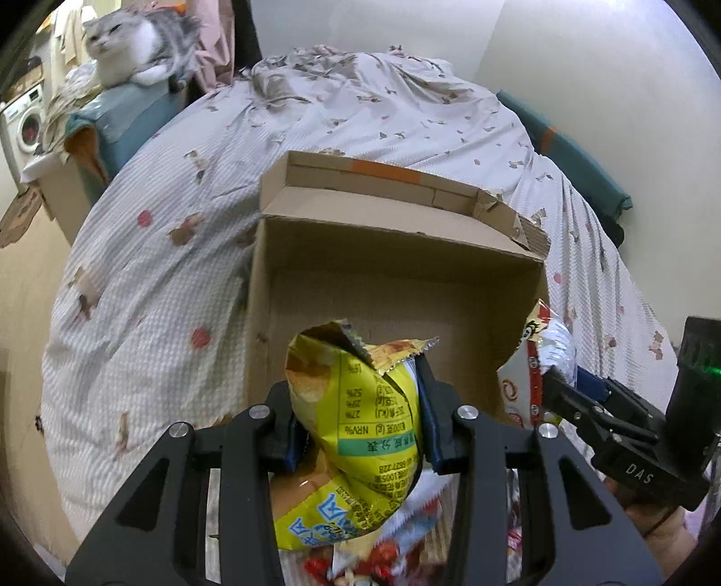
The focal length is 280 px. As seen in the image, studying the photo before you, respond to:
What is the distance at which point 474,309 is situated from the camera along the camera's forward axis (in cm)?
32.8

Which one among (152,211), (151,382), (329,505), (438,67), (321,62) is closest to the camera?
(329,505)

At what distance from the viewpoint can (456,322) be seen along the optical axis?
317mm

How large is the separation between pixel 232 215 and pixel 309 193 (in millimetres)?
119

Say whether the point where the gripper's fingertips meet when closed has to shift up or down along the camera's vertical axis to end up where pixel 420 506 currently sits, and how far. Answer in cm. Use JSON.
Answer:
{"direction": "down", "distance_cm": 11.9}

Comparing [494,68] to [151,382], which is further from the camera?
[494,68]

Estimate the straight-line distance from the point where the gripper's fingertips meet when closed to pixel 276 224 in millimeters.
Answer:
123

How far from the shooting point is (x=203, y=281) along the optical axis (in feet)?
0.947

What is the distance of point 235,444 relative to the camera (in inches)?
2.38

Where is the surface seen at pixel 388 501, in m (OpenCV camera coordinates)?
(0.008, 0.066, 0.068)

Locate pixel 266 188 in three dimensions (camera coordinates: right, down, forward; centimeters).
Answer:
(-7.8, -8.2, 20.6)

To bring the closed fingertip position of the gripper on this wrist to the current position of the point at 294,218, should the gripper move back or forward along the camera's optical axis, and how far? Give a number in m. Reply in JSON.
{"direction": "forward", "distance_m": 0.063}

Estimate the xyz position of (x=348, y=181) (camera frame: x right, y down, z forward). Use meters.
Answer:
(-0.019, -0.144, 0.351)

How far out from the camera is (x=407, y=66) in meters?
0.922

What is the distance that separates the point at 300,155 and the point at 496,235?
0.860ft

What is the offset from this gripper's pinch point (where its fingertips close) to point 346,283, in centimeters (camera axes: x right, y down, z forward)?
(-1.7, -4.1, 16.7)

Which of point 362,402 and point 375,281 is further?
point 375,281

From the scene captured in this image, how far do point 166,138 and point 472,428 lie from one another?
537 millimetres

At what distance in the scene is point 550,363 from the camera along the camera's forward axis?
0.139m

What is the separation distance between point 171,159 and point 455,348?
0.490 meters

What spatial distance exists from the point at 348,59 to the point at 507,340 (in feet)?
3.599

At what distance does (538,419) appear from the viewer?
13.4 cm

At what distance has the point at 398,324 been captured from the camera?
298 mm

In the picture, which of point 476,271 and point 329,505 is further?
point 476,271

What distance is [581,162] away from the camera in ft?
2.589

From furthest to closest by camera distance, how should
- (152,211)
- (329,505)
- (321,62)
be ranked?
(321,62), (152,211), (329,505)

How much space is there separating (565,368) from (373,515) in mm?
156
